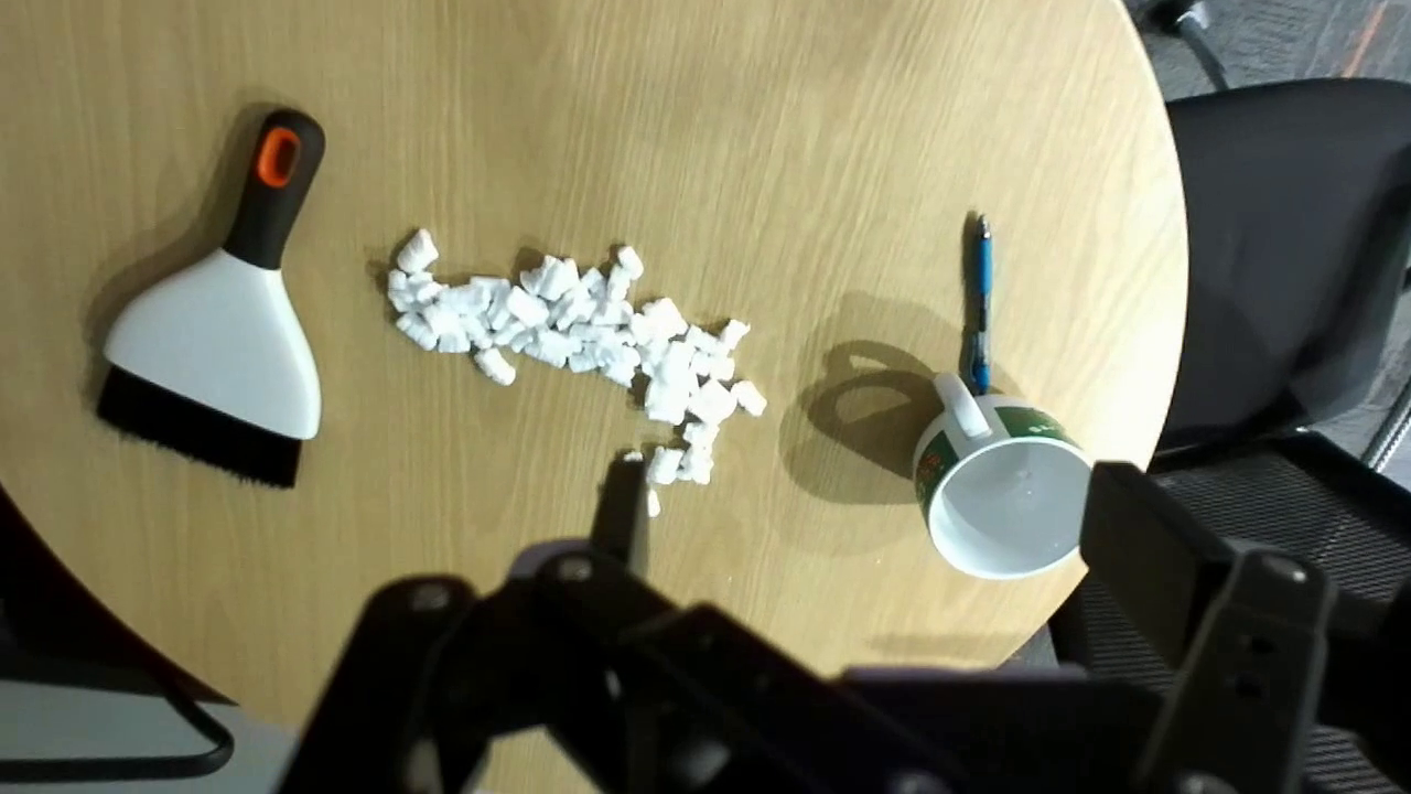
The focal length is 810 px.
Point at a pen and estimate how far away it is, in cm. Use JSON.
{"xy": [982, 224], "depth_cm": 54.5}
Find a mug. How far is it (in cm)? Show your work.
Position in the image: (1001, 470)
Endpoints: (975, 576), (1022, 400)
Size in pixels = sqrt((1022 - 975)**2 + (576 - 400)**2) = 182 px
Physical size ~ 13.3 cm
Depth = focal length * physical size / size in pixels = 810 * 13.3 / 182 = 59.2 cm
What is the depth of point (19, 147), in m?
0.511
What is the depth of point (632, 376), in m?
0.590
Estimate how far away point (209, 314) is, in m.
0.535
